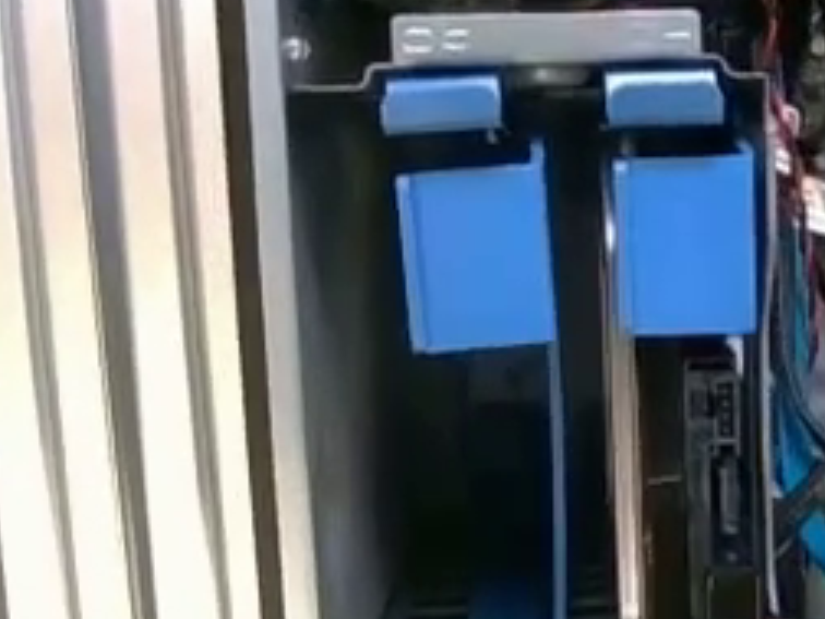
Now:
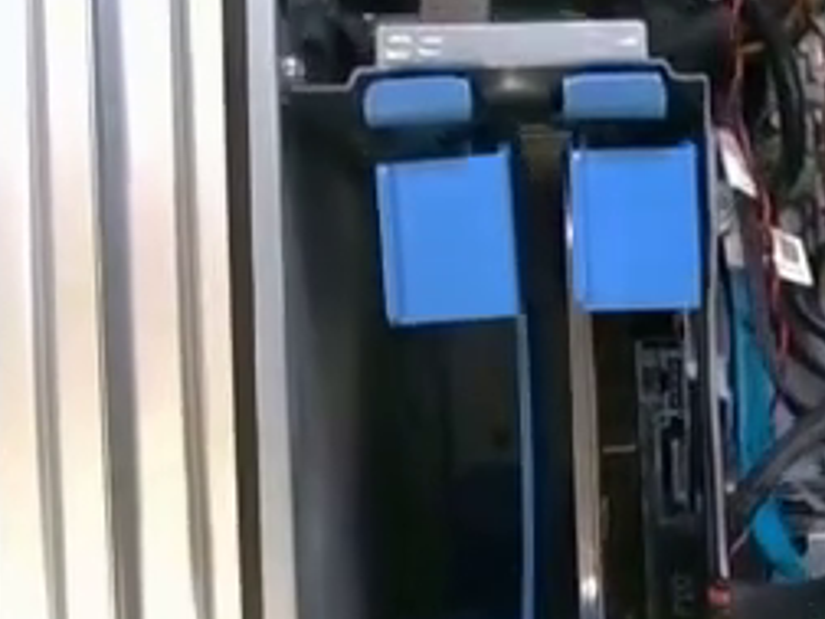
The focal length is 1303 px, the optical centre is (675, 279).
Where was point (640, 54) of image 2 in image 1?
[691, 47]
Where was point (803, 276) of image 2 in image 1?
out of view
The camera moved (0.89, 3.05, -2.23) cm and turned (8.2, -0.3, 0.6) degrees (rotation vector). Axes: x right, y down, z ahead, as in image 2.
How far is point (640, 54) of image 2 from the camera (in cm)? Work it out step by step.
In image 1: (691, 47)
Lens distortion: small
Corrected for the turn = (691, 47) rotated by (-8.2, 0.3, -0.6) degrees = (696, 236)
Shift in y = 236 − 54 = 182 px
Pixels from centre = 236 − 279 = -43 px
Depth = (focal length × move down − pixels from centre × move ahead) ÷ shift = (1303 × 3.05 − (-43) × (-2.23)) ÷ 182 = (3974.15 − 95.89) ÷ 182 = 3878.26 ÷ 182 = 21.3 cm
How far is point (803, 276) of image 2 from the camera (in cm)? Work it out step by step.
In image 1: out of view, so can't triangulate
Estimated depth ≈ 30.8 cm
